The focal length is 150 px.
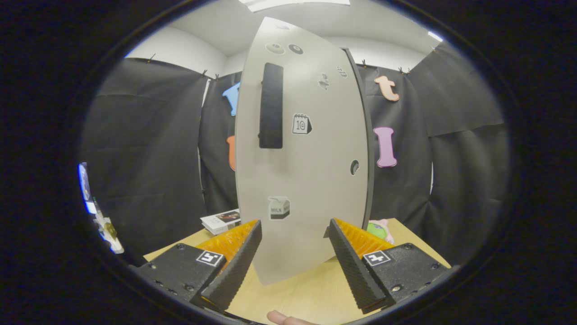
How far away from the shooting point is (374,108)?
817mm

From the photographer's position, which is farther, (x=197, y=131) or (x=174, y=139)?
(x=197, y=131)

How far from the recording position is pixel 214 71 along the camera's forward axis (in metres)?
1.290

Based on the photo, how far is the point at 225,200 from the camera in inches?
37.74

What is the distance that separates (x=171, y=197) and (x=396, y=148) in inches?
61.09

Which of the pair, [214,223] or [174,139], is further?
[174,139]

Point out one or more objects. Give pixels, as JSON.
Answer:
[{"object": "cabinet door", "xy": [306, 180]}]

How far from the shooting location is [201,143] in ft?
3.065

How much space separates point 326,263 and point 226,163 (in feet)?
2.953

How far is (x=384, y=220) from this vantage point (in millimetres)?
618

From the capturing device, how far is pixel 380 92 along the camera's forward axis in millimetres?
793

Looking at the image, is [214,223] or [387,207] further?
[387,207]

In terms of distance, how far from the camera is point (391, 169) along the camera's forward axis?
2.655 ft

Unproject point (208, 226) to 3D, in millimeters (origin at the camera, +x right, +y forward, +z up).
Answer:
(-386, 522, -330)

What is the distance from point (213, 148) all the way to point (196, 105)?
0.452 metres

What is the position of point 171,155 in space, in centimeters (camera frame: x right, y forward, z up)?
(-81.2, 70.8, 6.9)

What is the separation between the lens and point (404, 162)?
77.8cm

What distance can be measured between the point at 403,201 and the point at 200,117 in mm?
1695
